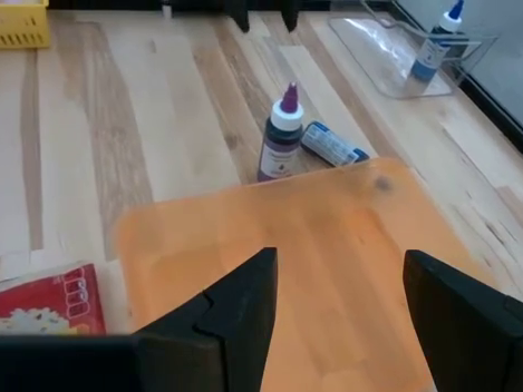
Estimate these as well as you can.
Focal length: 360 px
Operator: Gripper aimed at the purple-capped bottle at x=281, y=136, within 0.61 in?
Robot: No.
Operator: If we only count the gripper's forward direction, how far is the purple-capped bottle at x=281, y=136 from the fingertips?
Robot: 22.9 cm.
